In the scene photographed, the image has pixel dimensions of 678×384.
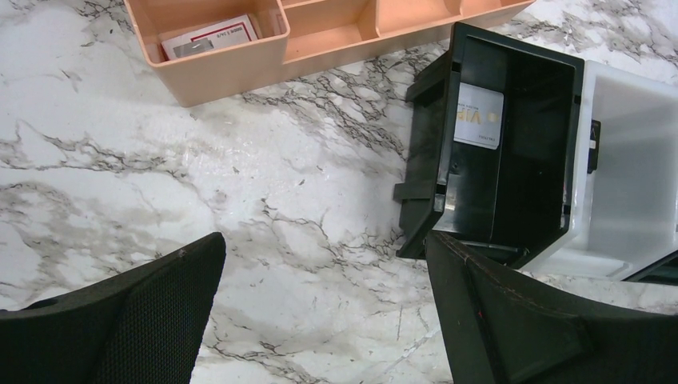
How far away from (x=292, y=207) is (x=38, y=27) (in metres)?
0.230

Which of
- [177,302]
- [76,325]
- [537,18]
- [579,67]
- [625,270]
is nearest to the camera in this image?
[76,325]

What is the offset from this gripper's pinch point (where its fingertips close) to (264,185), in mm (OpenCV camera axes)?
(-59, -28, 142)

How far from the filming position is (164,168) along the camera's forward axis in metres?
0.273

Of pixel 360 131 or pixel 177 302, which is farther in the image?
pixel 360 131

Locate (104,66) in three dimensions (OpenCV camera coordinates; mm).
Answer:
(-183, -100, 264)

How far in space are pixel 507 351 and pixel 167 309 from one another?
0.090 meters

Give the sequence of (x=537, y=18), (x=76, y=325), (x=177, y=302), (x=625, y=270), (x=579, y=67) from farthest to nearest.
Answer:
(x=537, y=18) → (x=625, y=270) → (x=579, y=67) → (x=177, y=302) → (x=76, y=325)

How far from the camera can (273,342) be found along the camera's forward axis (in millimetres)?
291

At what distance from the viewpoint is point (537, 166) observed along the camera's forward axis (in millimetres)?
299

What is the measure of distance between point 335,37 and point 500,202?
0.220 metres

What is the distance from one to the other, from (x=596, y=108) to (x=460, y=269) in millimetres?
329

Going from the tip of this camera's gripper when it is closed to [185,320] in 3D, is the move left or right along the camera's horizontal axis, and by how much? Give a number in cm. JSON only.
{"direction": "left", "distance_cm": 4.3}

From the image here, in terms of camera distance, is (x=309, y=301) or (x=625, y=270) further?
(x=625, y=270)

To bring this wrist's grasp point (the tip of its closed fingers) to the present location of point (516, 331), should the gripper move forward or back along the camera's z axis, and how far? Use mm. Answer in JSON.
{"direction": "back", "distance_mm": 74}

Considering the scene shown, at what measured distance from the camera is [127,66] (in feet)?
0.878

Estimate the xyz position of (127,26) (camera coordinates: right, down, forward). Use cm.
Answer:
(-16.8, -13.3, 26.8)

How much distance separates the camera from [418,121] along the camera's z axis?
307mm

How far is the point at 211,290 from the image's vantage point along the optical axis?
0.132 m

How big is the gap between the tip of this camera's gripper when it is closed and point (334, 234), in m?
0.157

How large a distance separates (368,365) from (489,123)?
0.255 m

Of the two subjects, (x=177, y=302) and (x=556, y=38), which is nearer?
(x=177, y=302)

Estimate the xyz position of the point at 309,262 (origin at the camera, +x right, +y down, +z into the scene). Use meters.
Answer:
(-0.028, 0.057, 0.300)

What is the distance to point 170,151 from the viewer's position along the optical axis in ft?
0.900

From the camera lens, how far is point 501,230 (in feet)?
1.090

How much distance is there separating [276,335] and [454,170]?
0.726 feet

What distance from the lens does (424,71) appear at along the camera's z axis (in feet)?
0.975
